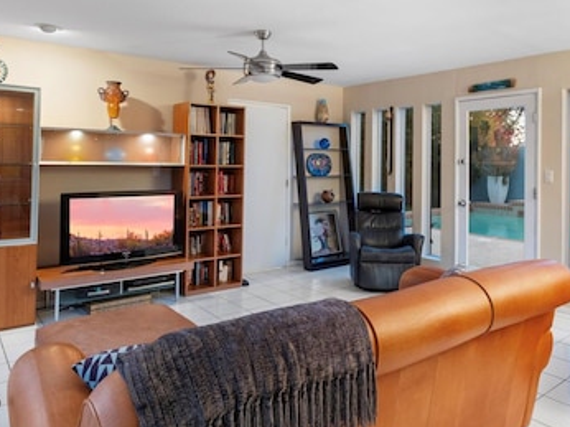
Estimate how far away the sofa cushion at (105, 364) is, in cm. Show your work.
Endpoints: (86, 387), (137, 345)
True span ≈ 17.8 cm
Span in the image = √((137 − 86)² + (387 − 345)²) = 66 px
Focal length ≈ 470 px
Distance from the camera = focal length × true span / span in the image = 470 × 17.8 / 66 = 126.8 cm
